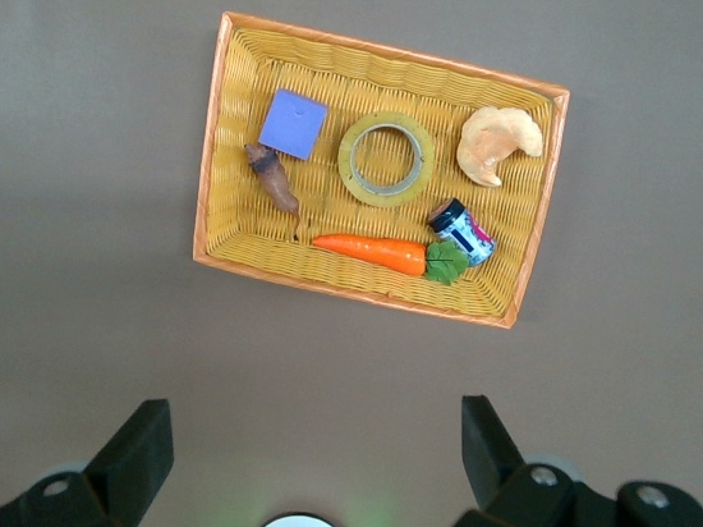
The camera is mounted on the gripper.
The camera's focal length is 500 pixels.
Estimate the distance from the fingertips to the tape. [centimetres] 43.0cm
